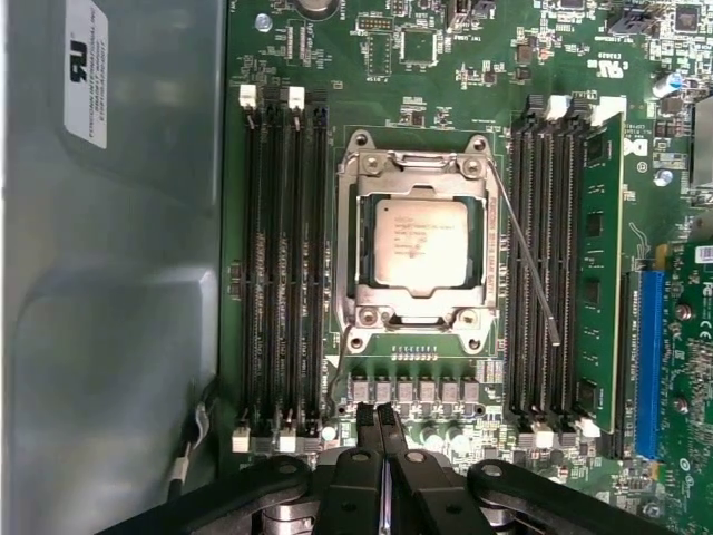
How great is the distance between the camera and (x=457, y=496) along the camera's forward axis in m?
0.10

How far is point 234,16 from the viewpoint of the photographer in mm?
203

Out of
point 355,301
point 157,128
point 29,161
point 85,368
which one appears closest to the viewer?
point 29,161

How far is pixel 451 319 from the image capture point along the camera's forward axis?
209mm

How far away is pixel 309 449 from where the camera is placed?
191mm

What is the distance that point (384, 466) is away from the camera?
0.12 meters

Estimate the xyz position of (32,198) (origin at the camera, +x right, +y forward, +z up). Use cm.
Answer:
(-5.7, 7.7, 1.4)

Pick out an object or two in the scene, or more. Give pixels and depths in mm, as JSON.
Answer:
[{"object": "cpu", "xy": [422, 249], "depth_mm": 201}, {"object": "green motherboard", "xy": [446, 67], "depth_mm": 209}]

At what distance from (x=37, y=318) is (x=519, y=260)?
0.622 feet

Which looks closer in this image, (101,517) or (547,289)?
(101,517)

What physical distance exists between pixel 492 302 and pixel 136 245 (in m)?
0.16

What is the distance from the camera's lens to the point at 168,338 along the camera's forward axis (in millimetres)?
158

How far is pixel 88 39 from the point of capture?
94mm

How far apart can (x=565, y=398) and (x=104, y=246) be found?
0.676 feet

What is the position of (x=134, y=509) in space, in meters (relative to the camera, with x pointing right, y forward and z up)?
(-0.066, 0.132, -0.071)

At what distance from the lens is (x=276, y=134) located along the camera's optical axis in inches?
7.89

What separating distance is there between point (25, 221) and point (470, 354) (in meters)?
0.18

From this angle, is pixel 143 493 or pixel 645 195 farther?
pixel 645 195
